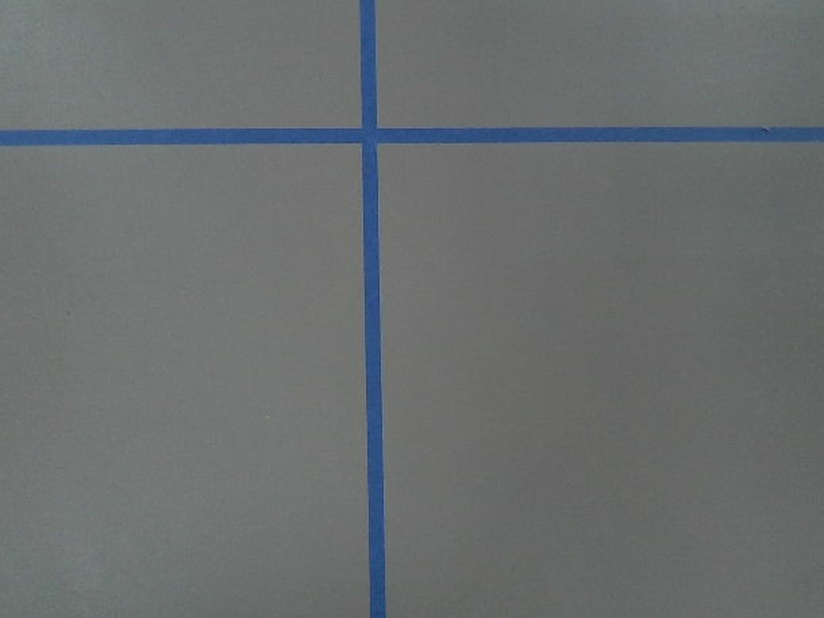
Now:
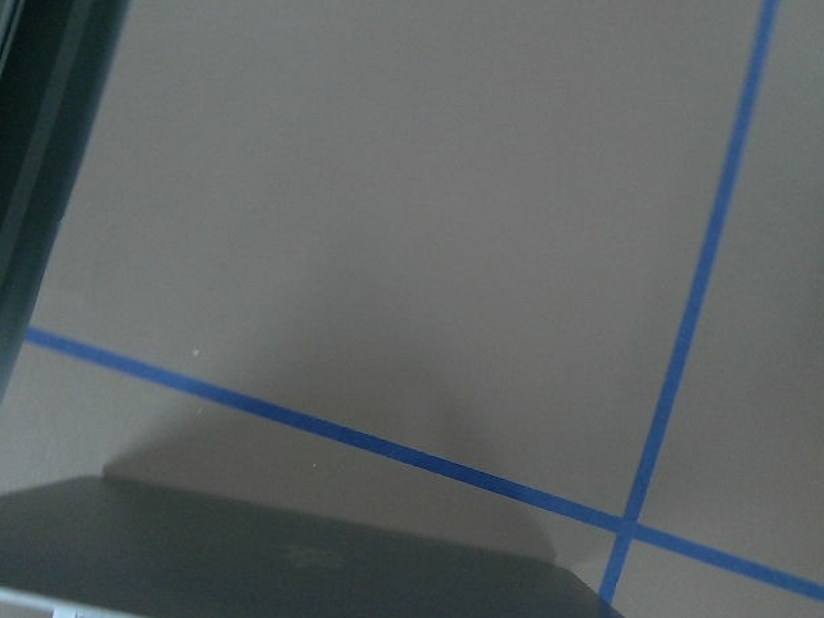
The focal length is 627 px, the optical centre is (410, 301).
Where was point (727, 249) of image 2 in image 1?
[400, 453]
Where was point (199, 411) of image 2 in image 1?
out of view
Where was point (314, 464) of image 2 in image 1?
out of view
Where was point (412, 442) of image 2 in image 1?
out of view
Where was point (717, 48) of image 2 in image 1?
[325, 260]
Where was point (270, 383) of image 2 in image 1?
out of view
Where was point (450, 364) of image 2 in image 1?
out of view
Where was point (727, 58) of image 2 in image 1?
[338, 267]
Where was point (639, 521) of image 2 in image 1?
out of view
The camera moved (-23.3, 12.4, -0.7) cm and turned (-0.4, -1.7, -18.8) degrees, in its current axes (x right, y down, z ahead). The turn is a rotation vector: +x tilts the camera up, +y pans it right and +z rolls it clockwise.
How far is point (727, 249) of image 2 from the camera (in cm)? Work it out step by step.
Match in image 1: (400, 453)
Lens distortion: small
With the camera's turn undone = (400, 453) rotated by (0.4, 1.7, 18.8) degrees = (371, 440)
Parallax in x = 371 - 727 = -356 px
Pixels from centre = 371 - 410 = -39 px
Depth = (focal length * move right - pixels from centre * move ahead) / parallax = (627 * (-23.3) - (-39) * (-0.7)) / (-356) = (-14609.1 - 27.3) / (-356) = -14636.4 / (-356) = 41.1 cm
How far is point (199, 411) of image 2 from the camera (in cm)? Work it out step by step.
Match in image 1: out of view, so can't triangulate
Depth ≈ 40.3 cm
